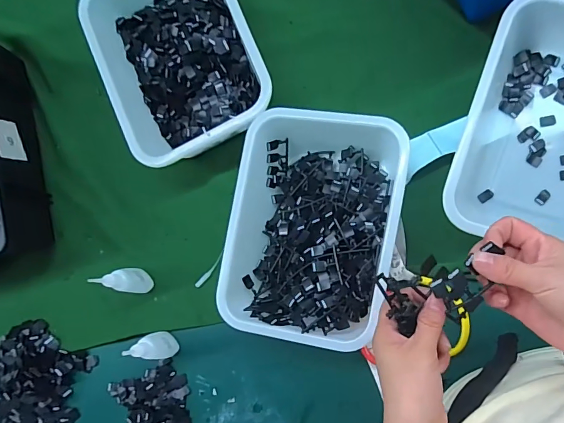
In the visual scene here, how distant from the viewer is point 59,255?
24.83 inches

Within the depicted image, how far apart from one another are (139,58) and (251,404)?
0.465m

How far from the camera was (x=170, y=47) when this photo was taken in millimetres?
580

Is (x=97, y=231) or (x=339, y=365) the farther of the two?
(x=97, y=231)

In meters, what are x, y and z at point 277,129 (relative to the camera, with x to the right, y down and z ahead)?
(0.001, -0.092, 0.505)

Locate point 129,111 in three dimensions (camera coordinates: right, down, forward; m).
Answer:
(-0.176, -0.115, 0.562)

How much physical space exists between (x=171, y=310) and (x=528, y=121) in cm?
49.8

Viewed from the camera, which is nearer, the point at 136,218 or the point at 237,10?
the point at 237,10

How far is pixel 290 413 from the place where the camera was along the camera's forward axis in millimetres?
477

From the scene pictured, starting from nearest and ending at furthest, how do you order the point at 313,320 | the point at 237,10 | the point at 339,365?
1. the point at 313,320
2. the point at 339,365
3. the point at 237,10

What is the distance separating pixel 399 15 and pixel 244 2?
0.194m

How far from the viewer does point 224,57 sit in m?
0.568

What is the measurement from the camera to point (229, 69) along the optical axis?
0.569 meters

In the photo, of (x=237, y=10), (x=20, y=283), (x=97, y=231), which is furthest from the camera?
(x=20, y=283)

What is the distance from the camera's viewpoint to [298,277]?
0.465 m

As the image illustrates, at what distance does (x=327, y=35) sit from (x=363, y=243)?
0.279 meters

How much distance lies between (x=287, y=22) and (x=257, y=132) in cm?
16.8

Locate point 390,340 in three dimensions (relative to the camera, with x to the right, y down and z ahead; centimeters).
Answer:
(8.1, 9.5, 28.1)

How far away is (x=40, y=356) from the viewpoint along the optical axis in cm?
59.3

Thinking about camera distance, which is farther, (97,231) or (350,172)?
(97,231)

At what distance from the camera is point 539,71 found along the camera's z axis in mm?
437

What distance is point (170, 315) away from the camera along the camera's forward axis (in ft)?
1.852

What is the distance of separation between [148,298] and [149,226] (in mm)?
98
